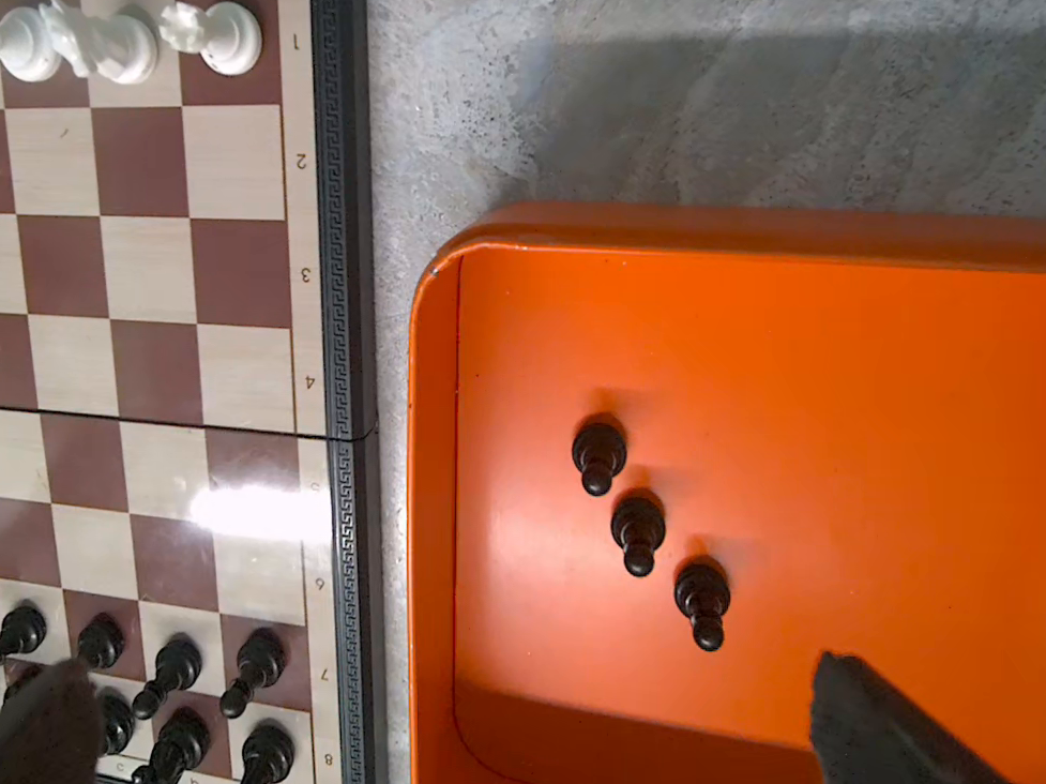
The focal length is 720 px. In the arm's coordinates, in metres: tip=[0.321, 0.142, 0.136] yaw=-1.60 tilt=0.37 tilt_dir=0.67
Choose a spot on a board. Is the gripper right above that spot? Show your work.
Board: at (32, 388)
Where the gripper would land: (545, 388)
Offset right in the picture ≈ -0.171 m
Offset up in the picture ≈ -0.009 m
Picture right, in the arm's axes = (cos(yaw), sin(yaw)) = (cos(-1.60), sin(-1.60)) = (-0.029, -1.000)
Picture up, in the arm's axes = (-sin(yaw), cos(yaw)) = (1.000, -0.029)
Move = offset right × picture right + offset up × picture up = -0.171 × (-0.029, -1.000) + (-0.009) × (1.000, -0.029) = (-0.004, 0.171) m
Target = tip + move = (0.321, 0.142) + (-0.004, 0.171) = (0.317, 0.313) m
Distance to move = √((-0.004)² + 0.171²) = 0.171 m
Lined up (within 0.02 m)? 0.171 ≥ 0.02, so no
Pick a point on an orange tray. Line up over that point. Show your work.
Orange tray: at (1032, 460)
Where the gripper would land: (545, 388)
Offset right in the picture ≈ 0.127 m
Offset up in the picture ≈ -0.009 m
Picture right, in the arm's axes = (cos(yaw), sin(yaw)) = (cos(-1.60), sin(-1.60)) = (-0.029, -1.000)
Picture up, in the arm's axes = (-sin(yaw), cos(yaw)) = (1.000, -0.029)
Move = offset right × picture right + offset up × picture up = 0.127 × (-0.029, -1.000) + (-0.009) × (1.000, -0.029) = (-0.013, -0.127) m
Target = tip + move = (0.321, 0.142) + (-0.013, -0.127) = (0.308, 0.015) m
Distance to move = √((-0.013)² + (-0.127)²) = 0.128 m
Lined up before the move (within 0.02 m)? 0.128 ≥ 0.02, so no
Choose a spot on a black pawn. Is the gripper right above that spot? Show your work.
Black pawn: at (261, 660)
Where the gripper would land: (545, 388)
Offset right in the picture ≈ -0.087 m
Offset up in the picture ≈ -0.089 m
Picture right, in the arm's axes = (cos(yaw), sin(yaw)) = (cos(-1.60), sin(-1.60)) = (-0.029, -1.000)
Picture up, in the arm's axes = (-sin(yaw), cos(yaw)) = (1.000, -0.029)
Move = offset right × picture right + offset up × picture up = -0.087 × (-0.029, -1.000) + (-0.089) × (1.000, -0.029) = (-0.086, 0.090) m
Target = tip + move = (0.321, 0.142) + (-0.086, 0.090) = (0.235, 0.232) m
Distance to move = √((-0.086)² + 0.090²) = 0.124 m
Lined up (within 0.02 m)? 0.124 ≥ 0.02, so no
